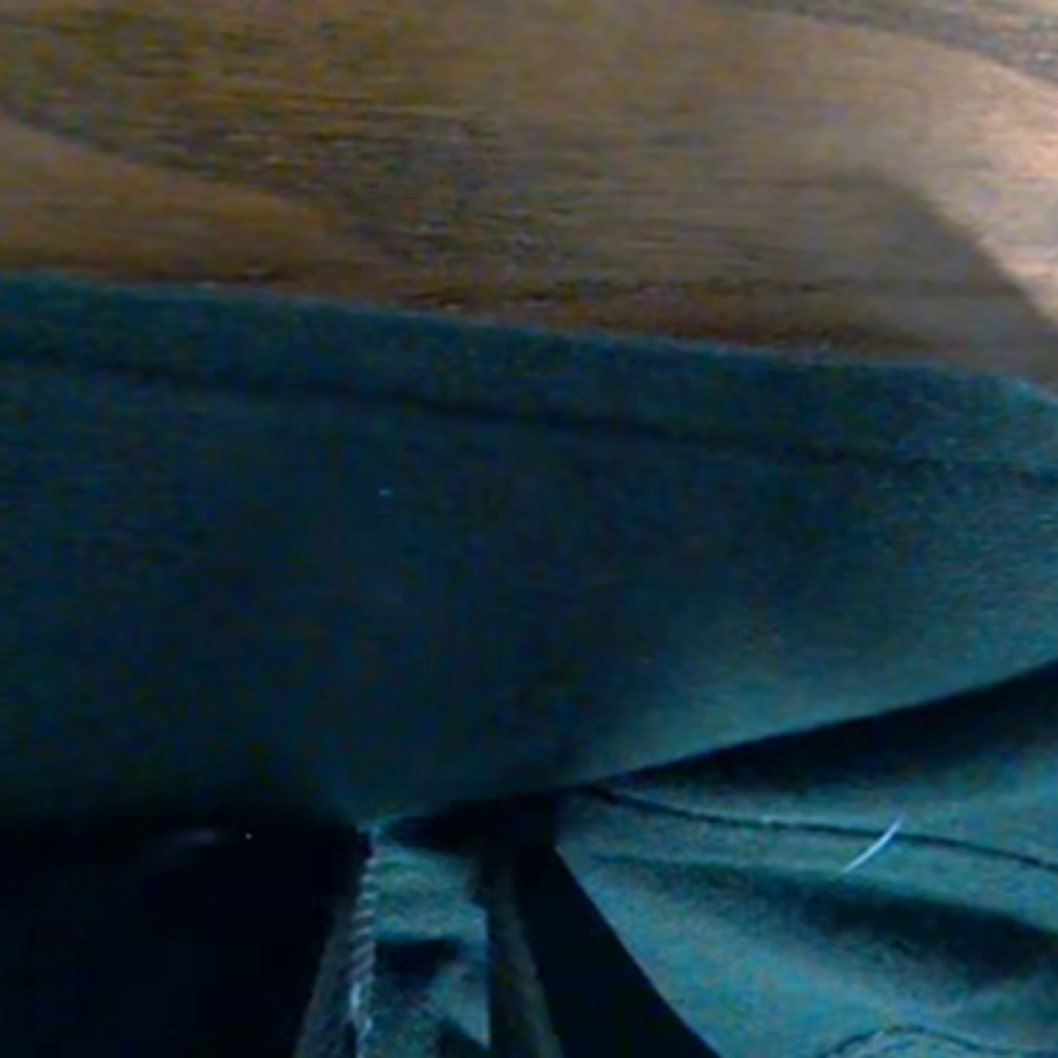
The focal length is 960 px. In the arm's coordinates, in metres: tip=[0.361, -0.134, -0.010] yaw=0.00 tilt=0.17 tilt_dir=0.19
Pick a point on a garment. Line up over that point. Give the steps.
Garment: at (145, 671)
Spot straight below the gripper: (396, 856)
Gap right in the image ≈ -0.023 m
Gap up in the image ≈ 0.024 m
Image right, in the arm's axes = (cos(yaw), sin(yaw)) = (cos(0.00), sin(0.00)) = (1.000, 0.000)
Image up, in the arm's axes = (-sin(yaw), cos(yaw)) = (0.000, 1.000)
Move = gap right × image right + gap up × image up = -0.023 × (1.000, 0.000) + 0.024 × (0.000, 1.000) = (-0.023, 0.024) m
New position = tip + move = (0.361, -0.134) + (-0.023, 0.024) = (0.338, -0.110) m
Length of the move = √((-0.023)² + 0.024²) = 0.033 m
Already lined up (within 0.02 m)? 0.033 ≥ 0.02, so no
